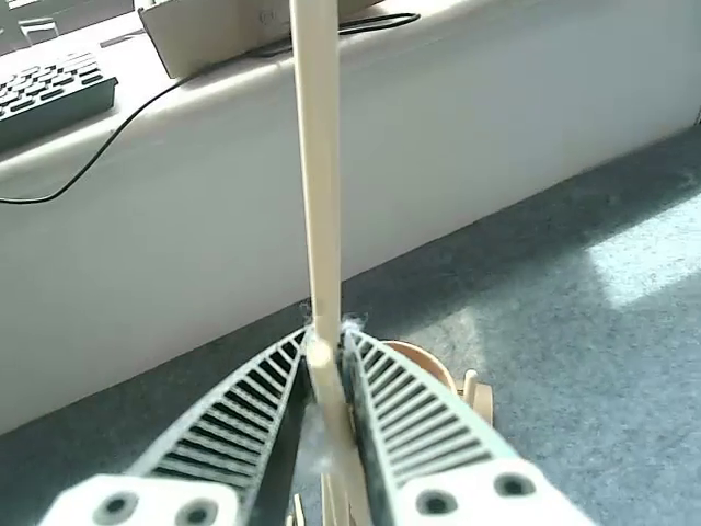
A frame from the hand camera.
Behind point (69, 183), at a greater camera distance, sits point (209, 172), by 59 mm.
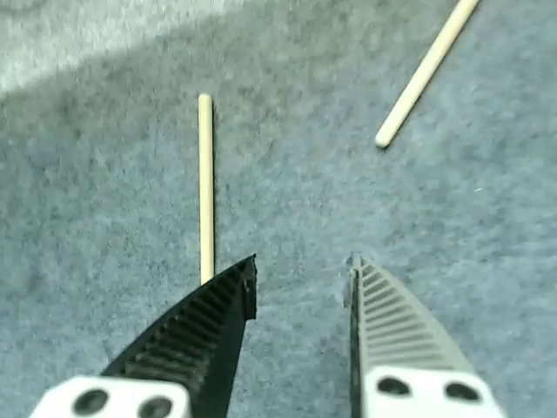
Behind point (361, 331), at a greater camera distance, sits point (506, 97), by 40 mm.
